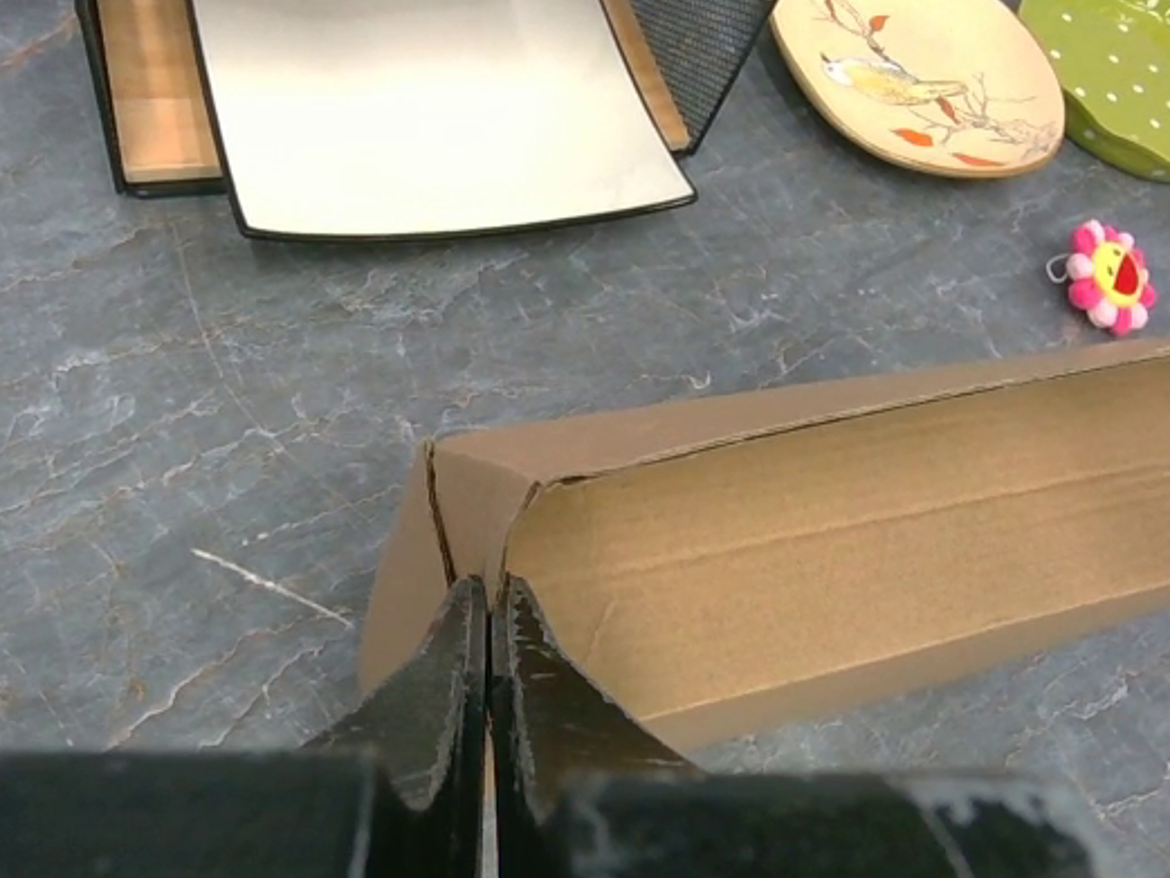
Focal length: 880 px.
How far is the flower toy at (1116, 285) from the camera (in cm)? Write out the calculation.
Actual size ≈ 6.2 cm
Edges: (1072, 241), (1146, 315)
Size in pixels = √((1146 - 1072)² + (315 - 241)²) = 105 px
Distance = focal length × actual size / size in pixels = 880 × 6.2 / 105 = 52.0 cm
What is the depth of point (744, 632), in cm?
17.4
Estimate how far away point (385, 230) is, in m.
0.377
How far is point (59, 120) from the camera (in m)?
0.404
